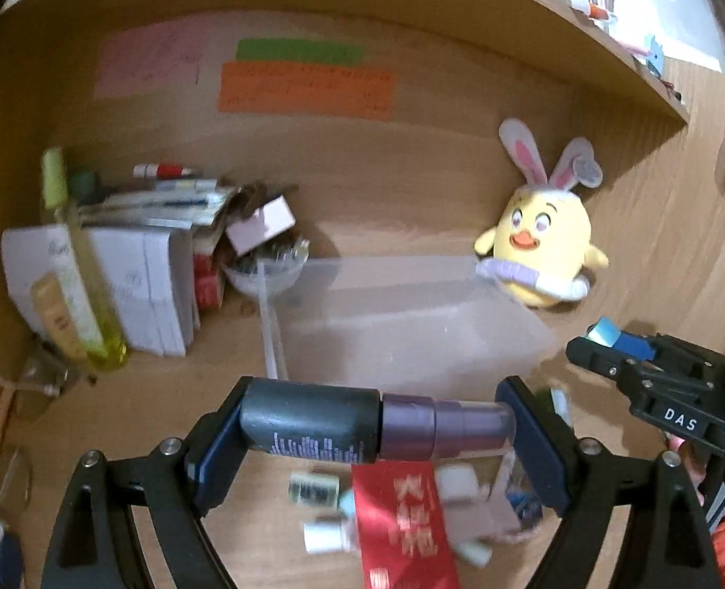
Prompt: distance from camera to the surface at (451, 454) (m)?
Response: The camera is 0.089 meters from the surface at (451, 454).

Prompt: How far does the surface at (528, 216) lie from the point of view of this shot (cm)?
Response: About 39.1 centimeters.

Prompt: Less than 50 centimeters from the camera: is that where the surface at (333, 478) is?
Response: yes

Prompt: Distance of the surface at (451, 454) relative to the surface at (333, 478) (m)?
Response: approx 0.164 meters

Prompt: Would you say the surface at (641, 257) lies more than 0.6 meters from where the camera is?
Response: no

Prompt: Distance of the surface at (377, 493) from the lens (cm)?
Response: About 17.9 centimeters from the camera.

